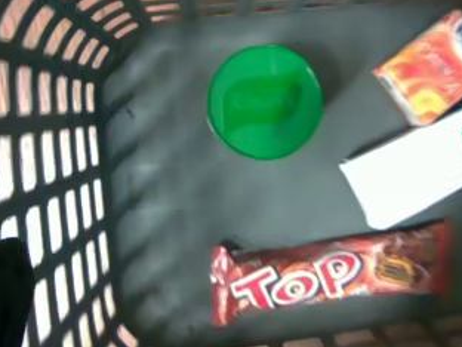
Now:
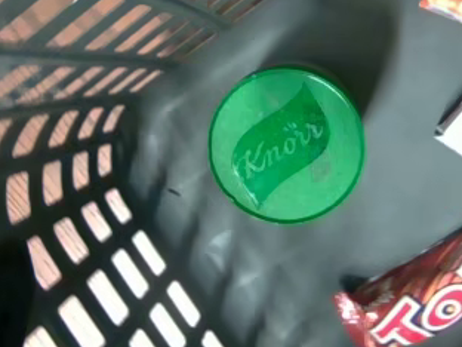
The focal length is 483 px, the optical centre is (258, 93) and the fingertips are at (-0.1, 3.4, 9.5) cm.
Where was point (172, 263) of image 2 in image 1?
[102, 165]
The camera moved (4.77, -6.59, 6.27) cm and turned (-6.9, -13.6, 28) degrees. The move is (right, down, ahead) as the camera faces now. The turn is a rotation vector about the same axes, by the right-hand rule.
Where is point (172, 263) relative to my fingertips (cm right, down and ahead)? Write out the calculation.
In image 1: (102, 165)
Lens distortion: small
With the camera's turn undone = (102, 165) rotated by (6.9, 13.6, -28) degrees = (254, 141)
Parallax in y = 141 - 263 = -122 px
Pixels from centre = 141 - 93 = 48 px
Depth = (focal length · move down - pixels from centre · move ahead) / parallax = (483 · (-6.59) - 48 · 6.27) / (-122) = (-3182.97 - 300.96) / (-122) = -3483.93 / (-122) = 28.6 cm
Right of the camera = (x - centre x) · depth / focal length = (172 - 258) · 28.6 / 483 = -5.1 cm
Down from the camera = (y - centre y) · depth / focal length = (263 - 93) · 28.6 / 483 = 10.1 cm
From the fingertips = (right, down, depth) - fingertips = (-5.1, 10.1, 28.6) - (-0.1, 3.4, 9.5) = (-5.0, 6.7, 19.1) cm
Would closing now pinch that exact spot? no
